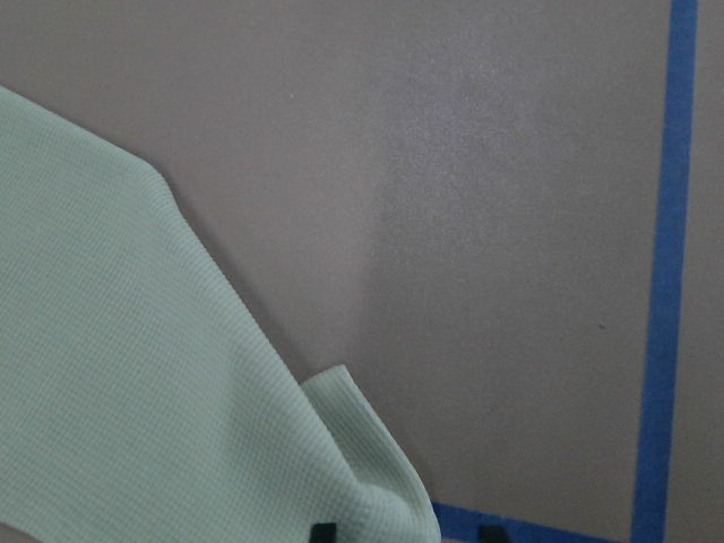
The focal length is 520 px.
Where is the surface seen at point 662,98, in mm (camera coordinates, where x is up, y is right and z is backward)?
(65, 113, -197)

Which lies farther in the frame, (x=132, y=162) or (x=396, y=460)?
(x=132, y=162)

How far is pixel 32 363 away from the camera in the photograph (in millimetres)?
191

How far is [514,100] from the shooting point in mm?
202

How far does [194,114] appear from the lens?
212mm

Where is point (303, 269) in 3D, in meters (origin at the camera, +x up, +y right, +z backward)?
(0.000, -0.022, -0.193)

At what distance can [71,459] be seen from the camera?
7.00 inches

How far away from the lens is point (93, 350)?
19.0 centimetres

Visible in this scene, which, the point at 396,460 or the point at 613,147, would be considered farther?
the point at 613,147

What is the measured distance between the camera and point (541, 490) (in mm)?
169

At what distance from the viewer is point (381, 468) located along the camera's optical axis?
0.17m

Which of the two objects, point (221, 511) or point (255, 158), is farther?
point (255, 158)

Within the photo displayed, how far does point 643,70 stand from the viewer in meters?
0.20

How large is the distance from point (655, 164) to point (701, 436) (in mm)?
95

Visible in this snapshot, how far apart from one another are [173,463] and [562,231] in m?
0.16

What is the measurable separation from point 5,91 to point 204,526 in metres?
0.20

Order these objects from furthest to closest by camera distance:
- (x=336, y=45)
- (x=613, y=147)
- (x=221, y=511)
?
(x=336, y=45)
(x=613, y=147)
(x=221, y=511)

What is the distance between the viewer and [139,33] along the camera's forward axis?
0.735 feet

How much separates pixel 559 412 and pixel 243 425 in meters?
0.10

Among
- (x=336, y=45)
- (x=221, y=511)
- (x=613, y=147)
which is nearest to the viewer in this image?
(x=221, y=511)

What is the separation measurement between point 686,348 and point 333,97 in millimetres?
157

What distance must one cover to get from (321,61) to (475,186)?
8.2 centimetres

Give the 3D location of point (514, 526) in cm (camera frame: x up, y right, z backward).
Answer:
(-8.2, 4.8, -16.6)
